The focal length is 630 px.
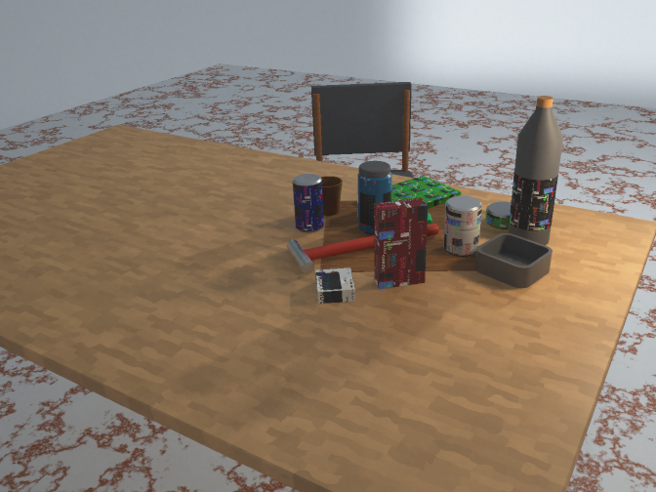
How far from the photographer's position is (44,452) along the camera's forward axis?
6.617ft

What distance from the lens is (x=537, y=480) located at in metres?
0.799

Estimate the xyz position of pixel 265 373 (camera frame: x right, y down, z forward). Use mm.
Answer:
(-100, 203, 1009)

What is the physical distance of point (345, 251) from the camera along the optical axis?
1342mm

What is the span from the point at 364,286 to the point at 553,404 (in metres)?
0.432

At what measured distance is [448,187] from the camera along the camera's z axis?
161.2cm

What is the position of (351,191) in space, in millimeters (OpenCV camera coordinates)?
(63, -142, 1655)

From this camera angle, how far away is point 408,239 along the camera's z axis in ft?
3.880

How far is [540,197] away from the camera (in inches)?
50.85

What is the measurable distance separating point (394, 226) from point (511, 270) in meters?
0.242

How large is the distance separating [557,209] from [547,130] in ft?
1.083

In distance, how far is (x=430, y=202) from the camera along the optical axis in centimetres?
154.0

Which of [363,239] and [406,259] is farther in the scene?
[363,239]

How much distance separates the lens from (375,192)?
1372 mm

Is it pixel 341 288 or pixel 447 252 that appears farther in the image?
pixel 447 252

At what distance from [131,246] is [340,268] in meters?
0.502

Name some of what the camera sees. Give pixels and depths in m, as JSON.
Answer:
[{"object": "tray", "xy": [514, 254], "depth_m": 1.311}, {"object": "bottle", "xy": [536, 174], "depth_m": 1.270}, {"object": "cup", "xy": [331, 194], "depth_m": 1.494}]
